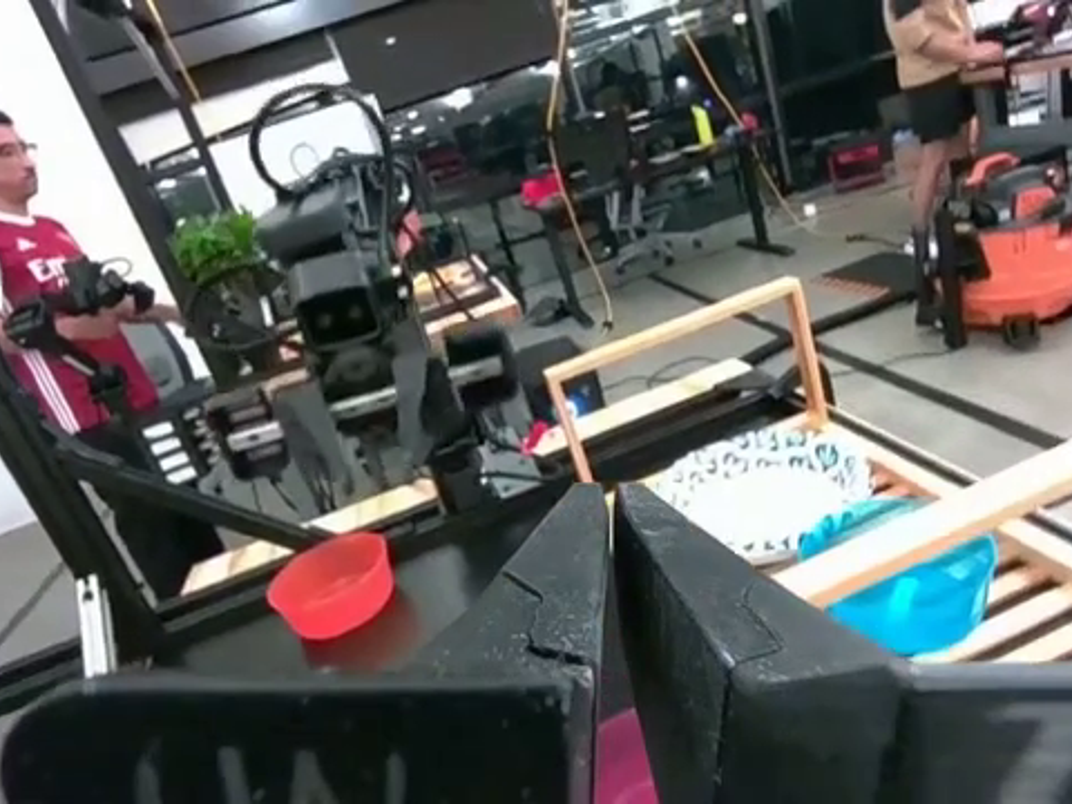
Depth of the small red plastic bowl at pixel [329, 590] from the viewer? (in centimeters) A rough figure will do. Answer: 70 centimeters
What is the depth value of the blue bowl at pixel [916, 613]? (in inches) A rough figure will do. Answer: 16 inches
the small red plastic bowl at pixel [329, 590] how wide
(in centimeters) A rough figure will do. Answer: 10 centimeters
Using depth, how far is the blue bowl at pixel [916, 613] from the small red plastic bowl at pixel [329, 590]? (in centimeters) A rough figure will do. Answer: 51 centimeters
